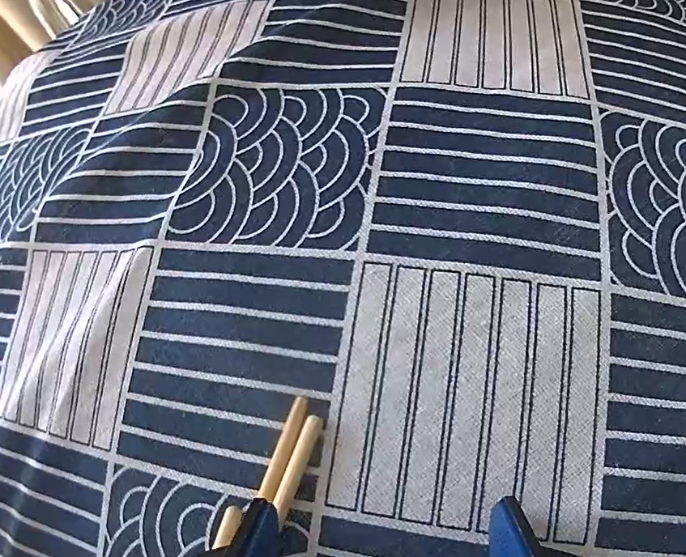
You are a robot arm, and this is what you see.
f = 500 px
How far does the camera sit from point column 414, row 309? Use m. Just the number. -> 0.141
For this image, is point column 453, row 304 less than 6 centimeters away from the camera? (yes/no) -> No.
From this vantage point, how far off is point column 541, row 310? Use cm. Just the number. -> 13.3
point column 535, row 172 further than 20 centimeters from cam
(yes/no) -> No.
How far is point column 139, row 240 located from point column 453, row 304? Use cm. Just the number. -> 11.6
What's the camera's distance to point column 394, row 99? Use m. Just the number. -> 0.176
